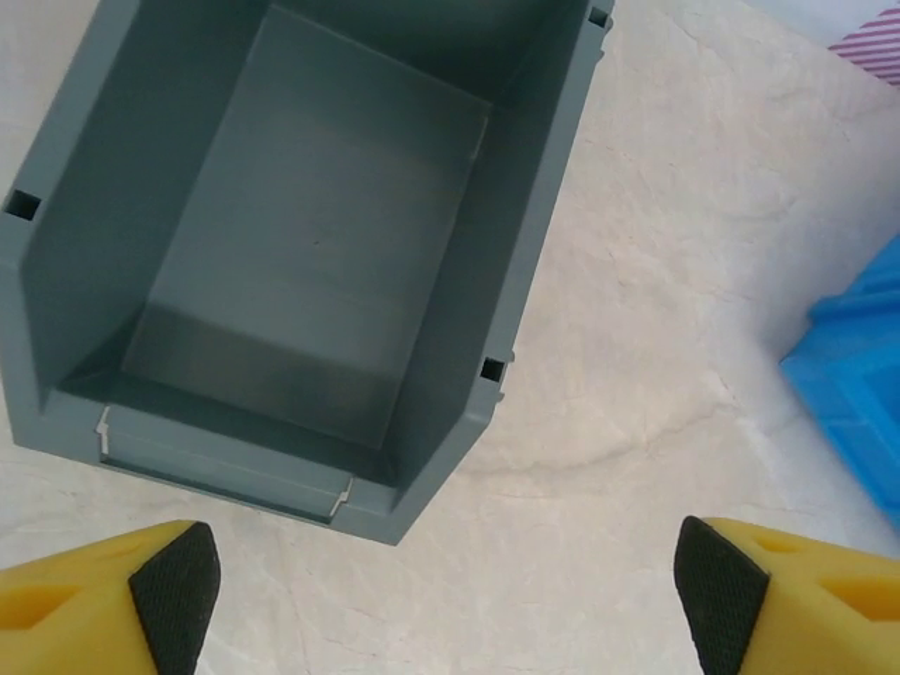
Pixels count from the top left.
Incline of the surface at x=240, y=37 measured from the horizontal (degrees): 87
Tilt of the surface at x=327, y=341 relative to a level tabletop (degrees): 1
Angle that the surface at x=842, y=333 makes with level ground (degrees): 87
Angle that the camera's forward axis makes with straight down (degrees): 16
